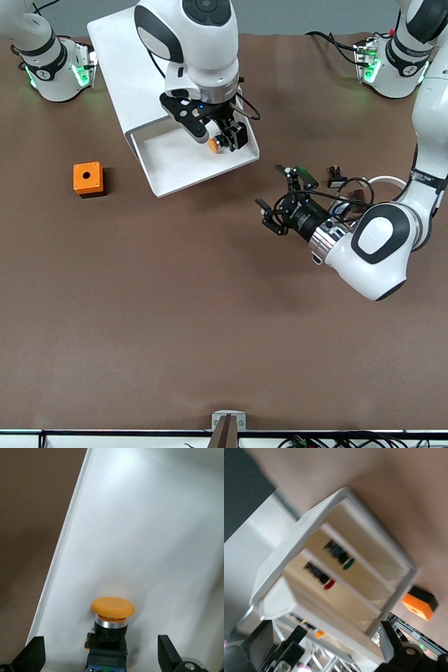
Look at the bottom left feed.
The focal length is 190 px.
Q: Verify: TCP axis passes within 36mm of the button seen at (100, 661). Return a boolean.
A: True
